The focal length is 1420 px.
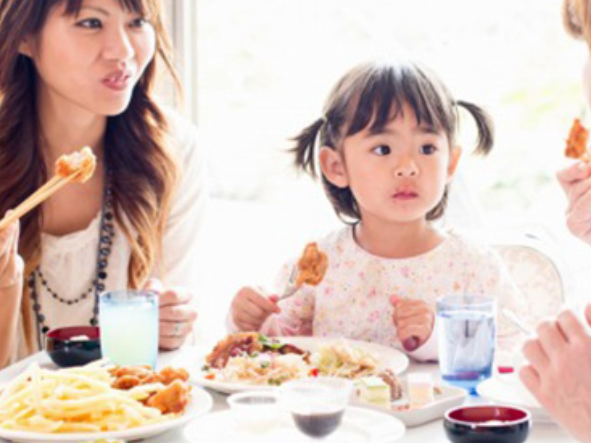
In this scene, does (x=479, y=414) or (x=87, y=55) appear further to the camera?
(x=87, y=55)

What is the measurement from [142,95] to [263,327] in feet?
1.71

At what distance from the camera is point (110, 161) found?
8.22 feet

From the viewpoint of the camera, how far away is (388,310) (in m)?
2.34

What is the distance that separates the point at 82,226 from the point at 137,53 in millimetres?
310

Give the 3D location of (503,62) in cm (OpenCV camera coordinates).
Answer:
(53, -41, 360)

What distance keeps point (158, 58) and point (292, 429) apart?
1.04m

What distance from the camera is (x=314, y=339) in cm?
219

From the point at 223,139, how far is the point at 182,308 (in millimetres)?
1227

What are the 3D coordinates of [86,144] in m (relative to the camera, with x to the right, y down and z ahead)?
(-0.37, -0.14, 2.51)

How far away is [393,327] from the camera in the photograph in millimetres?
2308

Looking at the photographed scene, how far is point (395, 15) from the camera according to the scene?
11.5 ft

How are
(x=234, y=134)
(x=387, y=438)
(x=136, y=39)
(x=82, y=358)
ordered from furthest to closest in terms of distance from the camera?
1. (x=234, y=134)
2. (x=136, y=39)
3. (x=82, y=358)
4. (x=387, y=438)

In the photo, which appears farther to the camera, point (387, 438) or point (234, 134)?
point (234, 134)

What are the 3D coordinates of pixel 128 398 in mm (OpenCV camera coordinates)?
(-200, 212, 1724)

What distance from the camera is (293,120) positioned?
347 centimetres

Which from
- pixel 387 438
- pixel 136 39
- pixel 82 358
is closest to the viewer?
pixel 387 438

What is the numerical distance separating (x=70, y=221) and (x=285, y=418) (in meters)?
0.89

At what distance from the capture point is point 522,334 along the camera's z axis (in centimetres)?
218

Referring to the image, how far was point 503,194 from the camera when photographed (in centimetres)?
363

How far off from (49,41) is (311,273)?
23.4 inches

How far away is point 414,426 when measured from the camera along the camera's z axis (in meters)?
1.77
